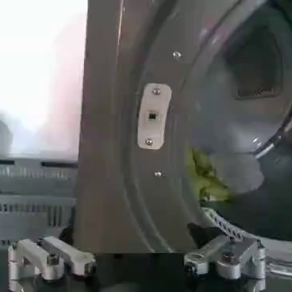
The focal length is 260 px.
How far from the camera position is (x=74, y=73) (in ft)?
1.54

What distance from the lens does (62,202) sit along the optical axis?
1.212 feet

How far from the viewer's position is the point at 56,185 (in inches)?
19.27

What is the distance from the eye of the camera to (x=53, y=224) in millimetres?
382
